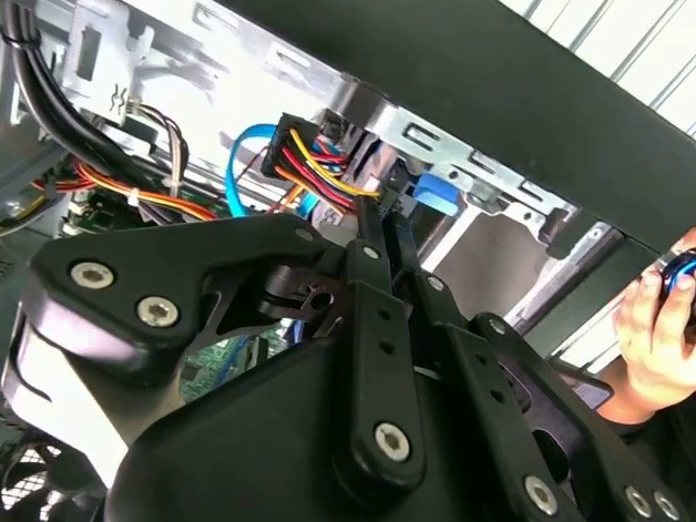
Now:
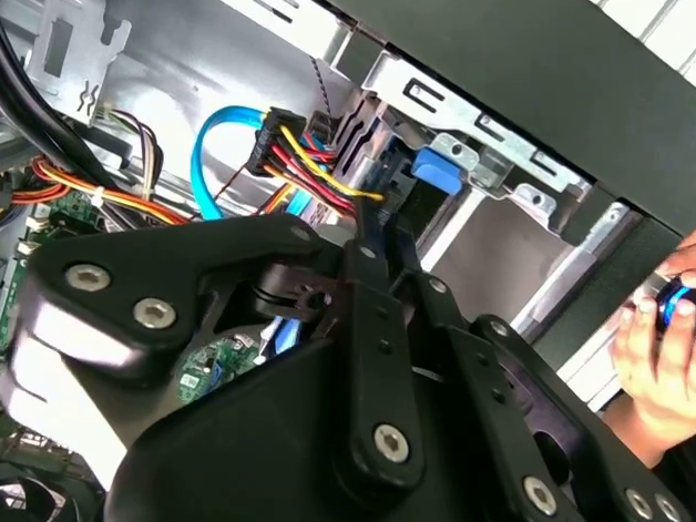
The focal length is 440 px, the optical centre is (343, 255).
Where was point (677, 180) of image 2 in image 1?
[655, 206]
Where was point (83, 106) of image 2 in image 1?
[114, 107]
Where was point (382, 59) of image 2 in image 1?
[383, 106]
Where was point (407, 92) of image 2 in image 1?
[405, 133]
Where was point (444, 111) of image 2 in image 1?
[440, 149]
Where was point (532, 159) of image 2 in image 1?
[520, 187]
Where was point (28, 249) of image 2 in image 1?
[70, 230]
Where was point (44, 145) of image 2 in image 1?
[86, 156]
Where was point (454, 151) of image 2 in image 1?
[451, 176]
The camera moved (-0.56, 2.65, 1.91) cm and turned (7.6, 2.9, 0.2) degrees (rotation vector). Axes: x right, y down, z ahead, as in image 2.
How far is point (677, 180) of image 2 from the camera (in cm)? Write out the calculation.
Match in image 1: (655, 206)
Lens distortion: small
Corrected for the turn = (655, 206) rotated by (-7.6, -2.9, -0.2) degrees = (621, 264)
Parallax in y = 264 − 180 = 84 px
Pixels from centre = 264 − 255 = 9 px
Depth = (focal length × move down − pixels from centre × move ahead) ÷ parallax = (440 × 2.65 − 9 × 1.91) ÷ 84 = (1166 − 17.19) ÷ 84 = 1148.81 ÷ 84 = 13.7 cm
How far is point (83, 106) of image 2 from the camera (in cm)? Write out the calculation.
Match in image 1: (114, 107)
Lens distortion: small
Corrected for the turn = (114, 107) rotated by (-7.6, -2.9, -0.2) degrees = (93, 167)
Parallax in y = 167 − 106 = 61 px
Pixels from centre = 167 − 255 = -88 px
Depth = (focal length × move down − pixels from centre × move ahead) ÷ parallax = (440 × 2.65 − (-88) × 1.91) ÷ 61 = (1166 − (-168.08)) ÷ 61 = 1334.08 ÷ 61 = 21.9 cm
